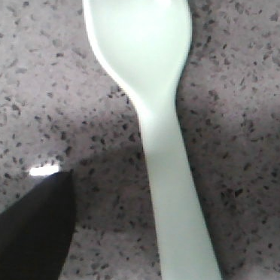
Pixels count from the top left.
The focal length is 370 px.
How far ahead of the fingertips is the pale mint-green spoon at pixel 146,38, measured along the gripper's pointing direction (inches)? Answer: 0.6
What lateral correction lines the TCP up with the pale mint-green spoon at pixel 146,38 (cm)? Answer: left 1.2
